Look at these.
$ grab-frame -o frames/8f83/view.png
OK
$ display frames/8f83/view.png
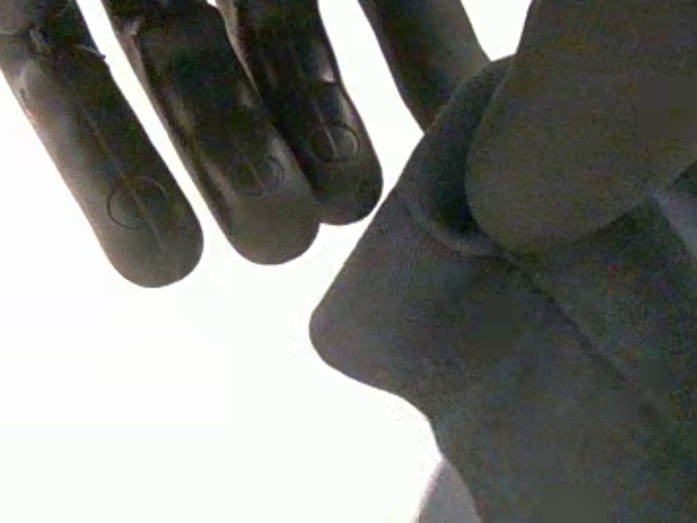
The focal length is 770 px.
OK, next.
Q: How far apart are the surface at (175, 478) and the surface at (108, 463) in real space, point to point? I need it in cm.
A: They're about 6.4 cm apart.
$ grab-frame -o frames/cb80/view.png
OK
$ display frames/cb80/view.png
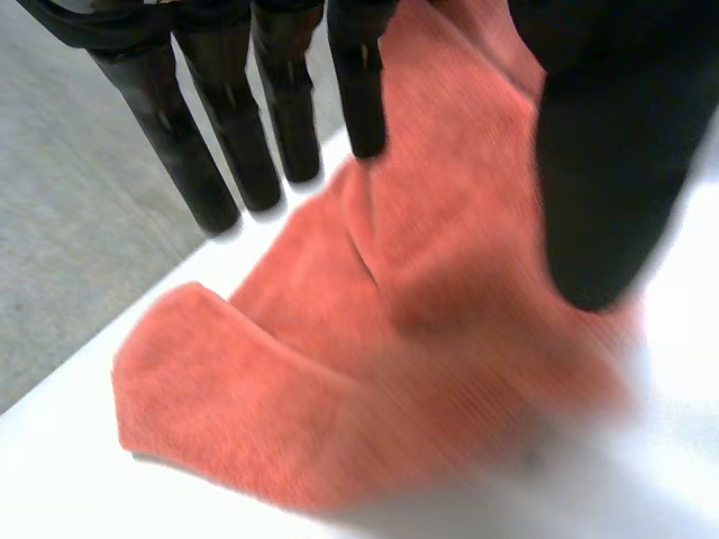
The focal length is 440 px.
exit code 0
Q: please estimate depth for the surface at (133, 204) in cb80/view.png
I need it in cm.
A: Roughly 68.7 cm from the viewpoint.
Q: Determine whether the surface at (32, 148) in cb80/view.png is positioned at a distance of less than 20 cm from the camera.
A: nope
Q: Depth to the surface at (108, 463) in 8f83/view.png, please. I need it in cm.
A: About 72.2 cm.
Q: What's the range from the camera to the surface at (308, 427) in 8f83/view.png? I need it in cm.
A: Estimated at 71.0 cm.
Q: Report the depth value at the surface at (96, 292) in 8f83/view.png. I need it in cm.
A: Close to 70.6 cm.
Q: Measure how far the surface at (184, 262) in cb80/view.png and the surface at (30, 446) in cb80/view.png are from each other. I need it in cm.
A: Straight line: 33.8 cm.
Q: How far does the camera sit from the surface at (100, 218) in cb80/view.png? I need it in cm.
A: 66.4 cm, roughly.
